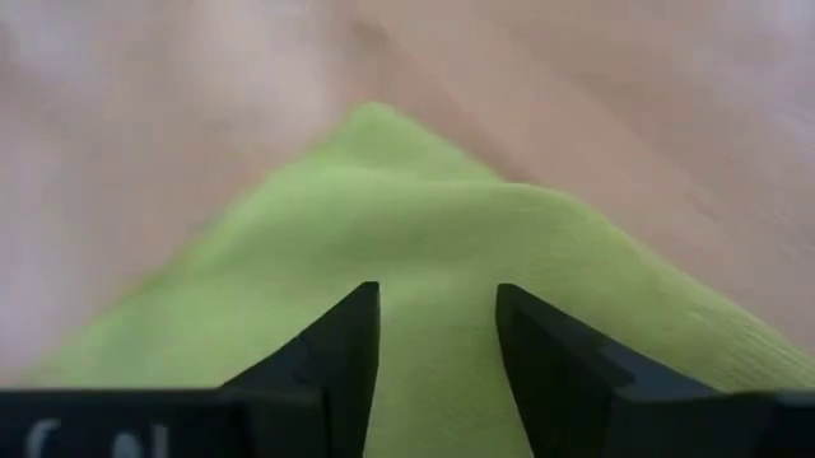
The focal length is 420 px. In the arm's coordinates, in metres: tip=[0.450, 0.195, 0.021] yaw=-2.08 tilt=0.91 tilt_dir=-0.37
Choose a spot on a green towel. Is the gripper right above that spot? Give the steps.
Green towel: pixel (386, 210)
Going straight down, the gripper lands at: (452, 320)
Error right in the picture: about -0.021 m
Error up in the picture: about 0.039 m
Picture right, in the arm's axes = (cos(yaw), sin(yaw)) = (cos(-2.08), sin(-2.08)) = (-0.487, -0.873)
Picture up, in the arm's axes = (-sin(yaw), cos(yaw)) = (0.873, -0.487)
Move = error right * picture right + error up * picture up = -0.021 * (-0.487, -0.873) + 0.039 * (0.873, -0.487) = (0.044, -0.001) m
Goal = tip + move = (0.450, 0.195) + (0.044, -0.001) = (0.494, 0.194) m
Distance to move = sqrt(0.044^2 + (-0.001)^2) = 0.044 m
Lined up (within 0.02 m)? 0.044 >= 0.02, so no
